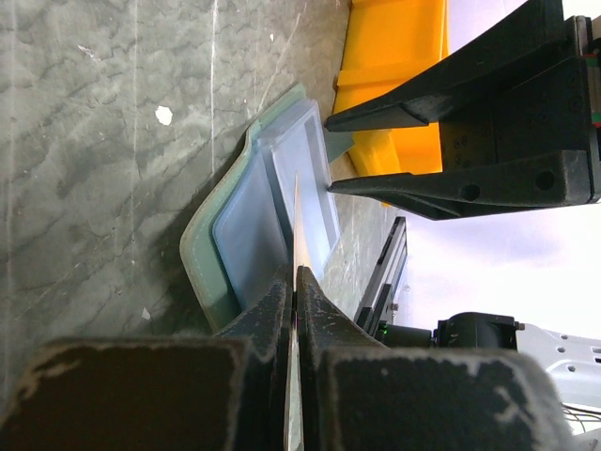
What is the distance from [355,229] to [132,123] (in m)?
0.273

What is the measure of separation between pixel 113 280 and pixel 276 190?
8.2cm

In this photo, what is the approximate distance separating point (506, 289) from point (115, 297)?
0.694m

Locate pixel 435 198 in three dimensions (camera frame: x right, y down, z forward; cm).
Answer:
(7.7, -1.6, 20.7)

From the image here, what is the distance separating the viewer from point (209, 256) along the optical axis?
13.1cm

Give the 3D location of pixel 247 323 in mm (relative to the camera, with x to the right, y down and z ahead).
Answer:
(-13, 24, 92)

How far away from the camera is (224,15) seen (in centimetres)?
15.7

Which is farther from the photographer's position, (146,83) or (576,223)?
(576,223)

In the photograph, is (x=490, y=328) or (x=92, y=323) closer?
(x=92, y=323)

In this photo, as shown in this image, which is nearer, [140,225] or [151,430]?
[151,430]

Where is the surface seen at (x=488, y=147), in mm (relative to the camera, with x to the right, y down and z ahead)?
(103, -44, 199)

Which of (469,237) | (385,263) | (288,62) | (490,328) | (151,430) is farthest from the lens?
(469,237)

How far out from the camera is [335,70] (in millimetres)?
293

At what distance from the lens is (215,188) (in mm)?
140

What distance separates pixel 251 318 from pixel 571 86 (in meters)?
0.160

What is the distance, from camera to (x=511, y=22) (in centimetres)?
16.0

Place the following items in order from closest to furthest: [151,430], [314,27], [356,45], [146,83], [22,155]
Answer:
1. [151,430]
2. [22,155]
3. [146,83]
4. [314,27]
5. [356,45]

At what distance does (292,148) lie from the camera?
0.589ft

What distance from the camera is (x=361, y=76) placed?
0.919ft

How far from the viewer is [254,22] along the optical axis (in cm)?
17.9

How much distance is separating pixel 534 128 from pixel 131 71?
0.562 feet

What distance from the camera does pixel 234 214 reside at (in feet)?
0.457

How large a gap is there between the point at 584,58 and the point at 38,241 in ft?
0.668
